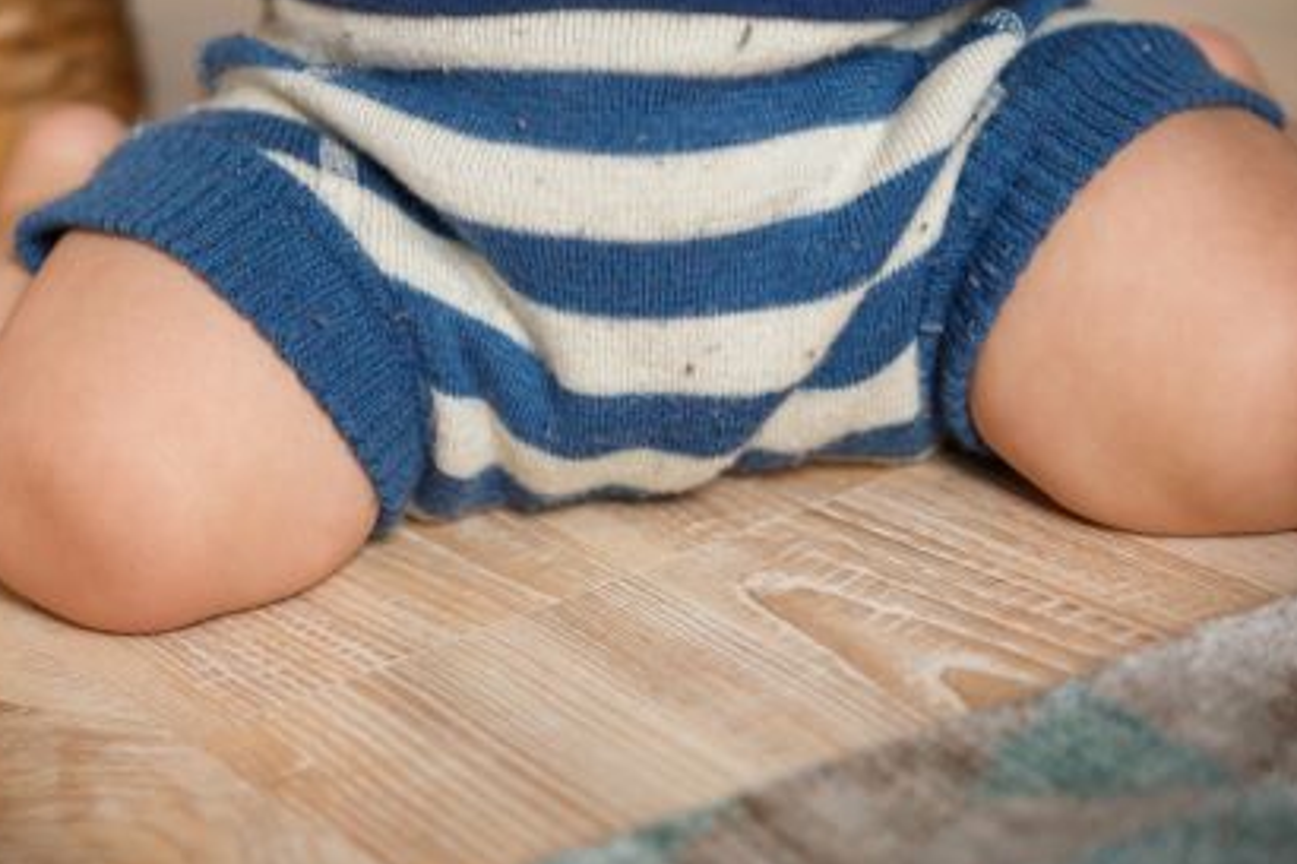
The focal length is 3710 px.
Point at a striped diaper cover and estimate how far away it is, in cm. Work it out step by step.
Location: (637, 223)
Edge pixels: (30, 261), (1282, 118)
Apparent size = sqrt((1282 - 30)^2 + (261 - 118)^2) = 1260 px
Physical size: about 26.0 cm
Distance from the camera = focal length * physical size / apparent size = 3710 * 26.0 / 1260 = 76.6 cm
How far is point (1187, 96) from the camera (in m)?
0.772
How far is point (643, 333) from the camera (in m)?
0.760
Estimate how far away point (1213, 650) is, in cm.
71.7
